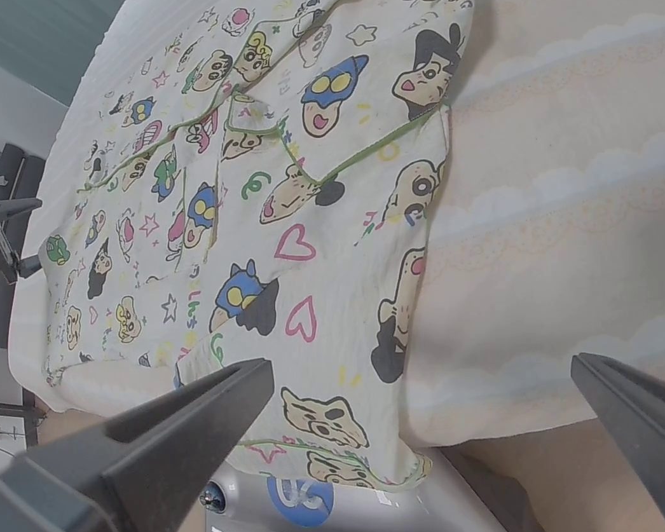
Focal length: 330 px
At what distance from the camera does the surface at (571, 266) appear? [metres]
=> 0.115
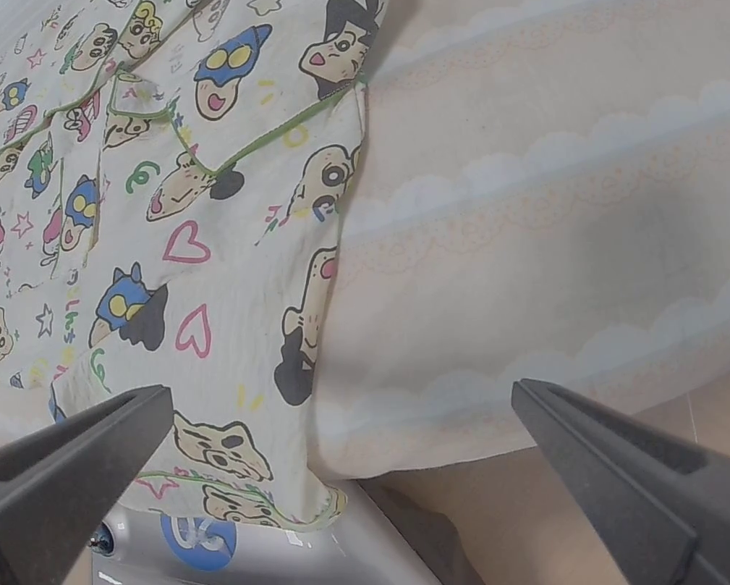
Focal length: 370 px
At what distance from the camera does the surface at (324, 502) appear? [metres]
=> 0.155
